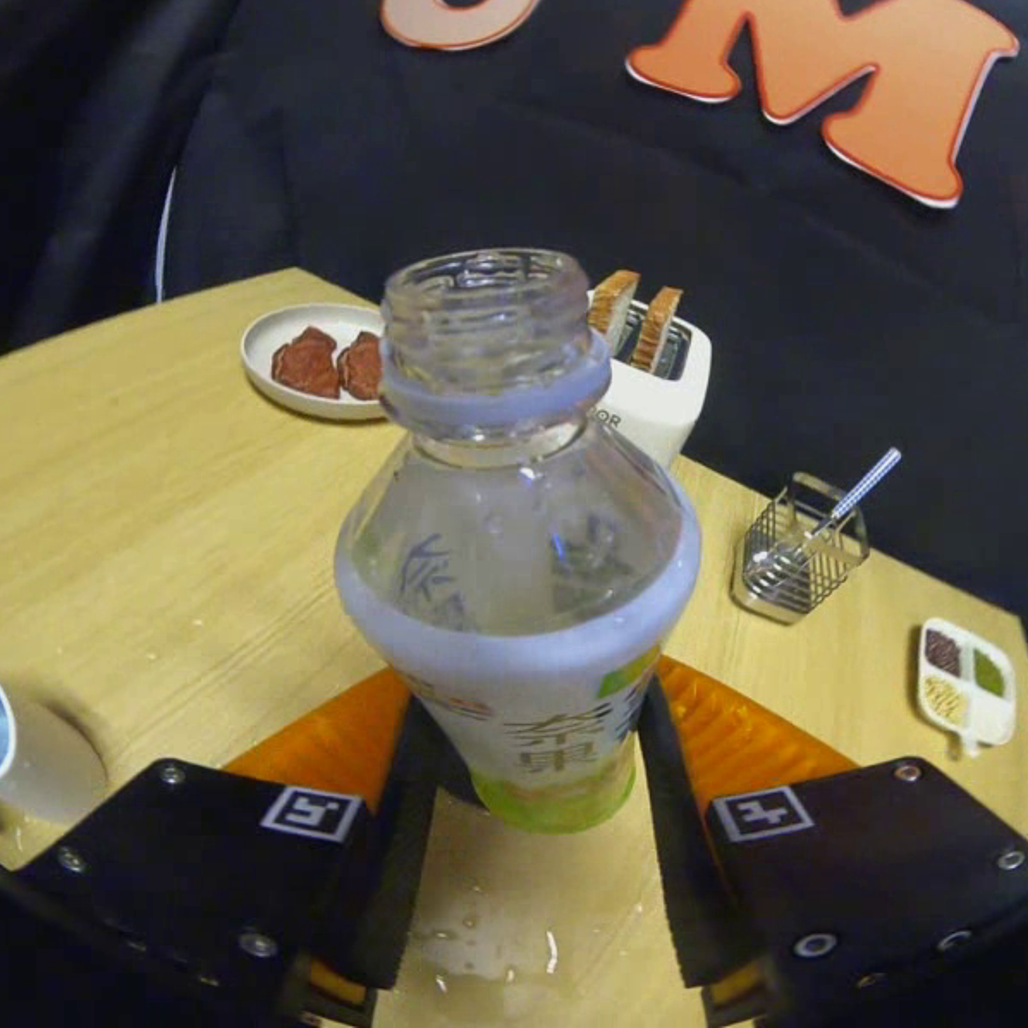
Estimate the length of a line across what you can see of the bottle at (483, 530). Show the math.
True span ≈ 5.9 cm
Edges: (355, 505), (699, 573)
Apparent span = √((699 − 355)² + (573 − 505)²) = 351 px
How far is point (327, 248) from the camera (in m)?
0.715
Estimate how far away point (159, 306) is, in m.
0.593
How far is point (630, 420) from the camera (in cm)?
32.4
